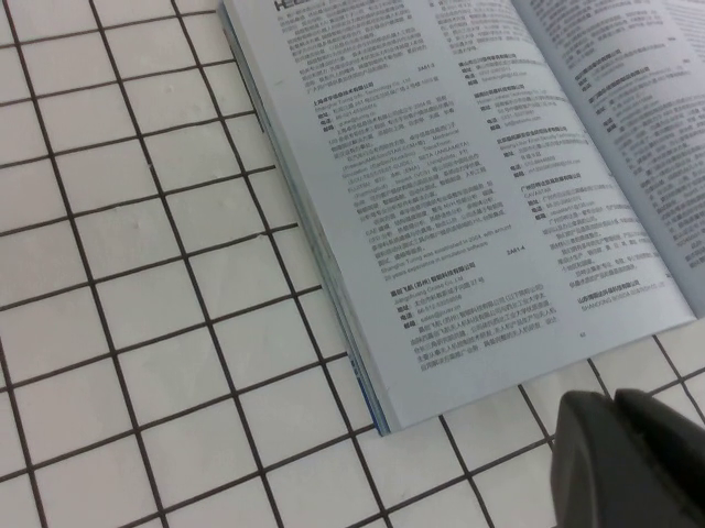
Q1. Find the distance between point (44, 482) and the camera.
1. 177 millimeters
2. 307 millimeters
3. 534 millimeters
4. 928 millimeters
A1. 2

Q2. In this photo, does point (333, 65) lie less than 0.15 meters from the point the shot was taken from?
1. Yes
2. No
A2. 2

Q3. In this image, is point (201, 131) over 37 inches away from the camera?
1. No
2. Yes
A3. 1

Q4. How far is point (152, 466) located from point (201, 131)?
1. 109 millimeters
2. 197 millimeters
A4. 2

